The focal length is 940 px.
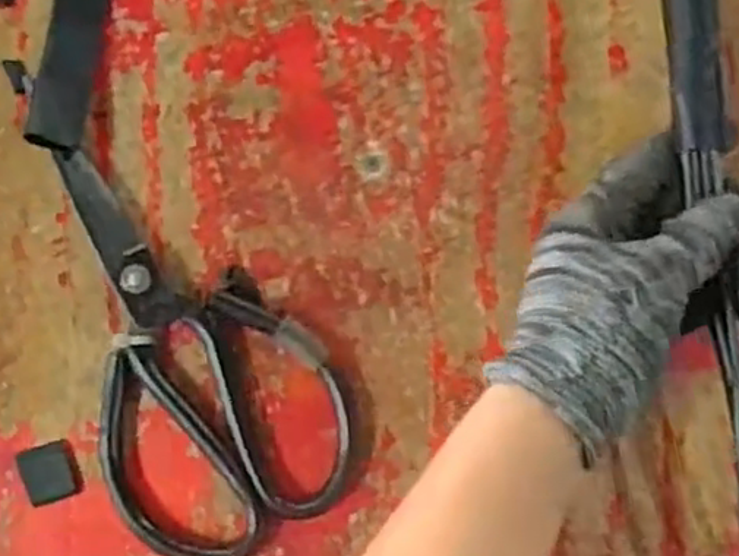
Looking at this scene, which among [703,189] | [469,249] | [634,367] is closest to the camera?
[634,367]

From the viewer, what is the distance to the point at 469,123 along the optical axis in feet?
1.393

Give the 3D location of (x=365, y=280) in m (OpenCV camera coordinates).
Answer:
(-0.002, 0.001, 0.420)

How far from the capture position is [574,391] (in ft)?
1.102

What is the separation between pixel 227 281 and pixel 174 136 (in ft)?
0.235

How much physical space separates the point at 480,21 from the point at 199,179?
14.5 cm

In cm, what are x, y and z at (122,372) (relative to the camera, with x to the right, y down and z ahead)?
(-11.0, 4.2, 41.2)

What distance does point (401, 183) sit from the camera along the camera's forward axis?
0.423 m

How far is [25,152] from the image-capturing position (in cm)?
43.3

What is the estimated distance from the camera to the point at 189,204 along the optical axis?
424 mm

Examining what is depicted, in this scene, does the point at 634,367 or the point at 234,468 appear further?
the point at 234,468

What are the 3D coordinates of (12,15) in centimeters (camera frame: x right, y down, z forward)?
(-16.9, -12.5, 43.5)

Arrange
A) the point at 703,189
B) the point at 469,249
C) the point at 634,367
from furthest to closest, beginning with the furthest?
the point at 469,249, the point at 703,189, the point at 634,367

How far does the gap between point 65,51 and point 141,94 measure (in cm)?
3.9

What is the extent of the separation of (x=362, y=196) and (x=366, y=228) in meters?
0.015

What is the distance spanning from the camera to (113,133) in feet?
1.395

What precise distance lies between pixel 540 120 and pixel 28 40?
23.9 cm

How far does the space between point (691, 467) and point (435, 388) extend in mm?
113

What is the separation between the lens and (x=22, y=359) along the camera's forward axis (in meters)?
0.419

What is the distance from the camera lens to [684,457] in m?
0.411

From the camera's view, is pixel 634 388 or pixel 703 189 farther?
pixel 703 189

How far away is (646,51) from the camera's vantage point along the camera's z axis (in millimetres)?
422

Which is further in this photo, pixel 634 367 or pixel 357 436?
pixel 357 436
